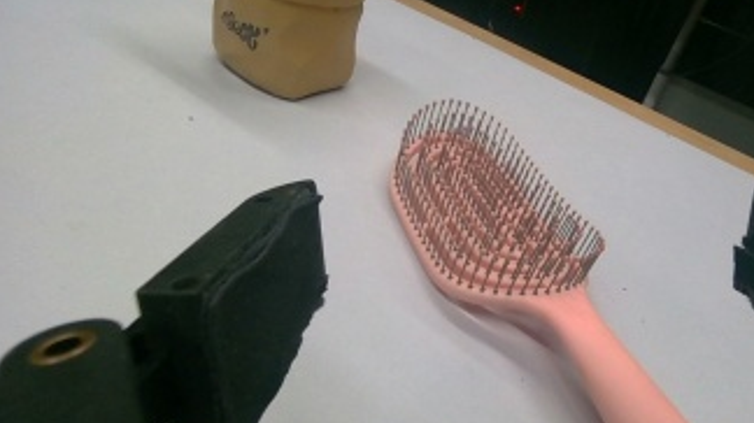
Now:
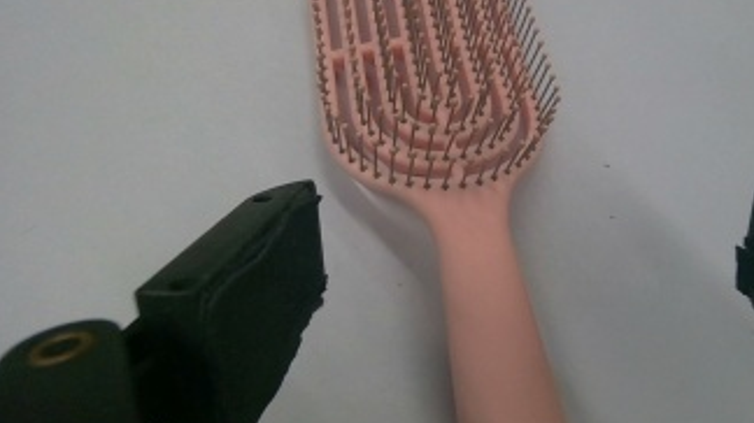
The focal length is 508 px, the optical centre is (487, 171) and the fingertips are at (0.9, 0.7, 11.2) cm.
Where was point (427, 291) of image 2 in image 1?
[545, 383]
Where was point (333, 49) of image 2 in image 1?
[422, 222]
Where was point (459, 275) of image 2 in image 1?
[582, 341]
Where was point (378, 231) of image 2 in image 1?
[491, 343]
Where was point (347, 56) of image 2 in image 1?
[434, 225]
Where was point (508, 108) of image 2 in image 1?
[558, 256]
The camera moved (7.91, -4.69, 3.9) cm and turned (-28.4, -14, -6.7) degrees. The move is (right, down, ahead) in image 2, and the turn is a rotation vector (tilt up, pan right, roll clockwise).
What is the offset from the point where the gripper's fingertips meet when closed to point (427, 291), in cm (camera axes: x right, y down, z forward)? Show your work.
In image 1: (545, 383)
Lens distortion: small
Without the rotation = (545, 383) rotated by (28.4, 14, 6.7) degrees = (659, 136)
Shift in x = 659 - 427 = 232 px
Pixels from centre = 659 - 487 = 172 px
Depth = (focal length * move right - pixels from centre * move ahead) / shift = (508 * 7.91 - 172 * 3.9) / 232 = (4018.28 - 670.8) / 232 = 3347.48 / 232 = 14.4 cm
Right of the camera = (x - centre x) * depth / focal length = (427 - 487) * 14.4 / 508 = -1.7 cm
Down from the camera = (y - centre y) * depth / focal length = (291 - 171) * 14.4 / 508 = 3.4 cm
From the fingertips = (right, down, depth) - fingertips = (-1.7, 3.4, 14.4) - (0.9, 0.7, 11.2) = (-2.6, 2.7, 3.2) cm
If I closed now, would that point be between the fingertips? no
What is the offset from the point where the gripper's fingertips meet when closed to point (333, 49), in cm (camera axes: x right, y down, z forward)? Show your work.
In image 1: (422, 222)
Lens distortion: small
Without the rotation = (422, 222) rotated by (28.4, 14, 6.7) degrees = (559, -43)
Shift in x = 559 - 333 = 226 px
Pixels from centre = 559 - 487 = 72 px
Depth = (focal length * move right - pixels from centre * move ahead) / shift = (508 * 7.91 - 72 * 3.9) / 226 = (4018.28 - 280.8) / 226 = 3737.48 / 226 = 16.5 cm
Right of the camera = (x - centre x) * depth / focal length = (333 - 487) * 16.5 / 508 = -5.0 cm
Down from the camera = (y - centre y) * depth / focal length = (49 - 171) * 16.5 / 508 = -4.0 cm
From the fingertips = (right, down, depth) - fingertips = (-5.0, -4.0, 16.5) - (0.9, 0.7, 11.2) = (-5.9, -4.7, 5.3) cm
If I closed now, would that point be between the fingertips? no
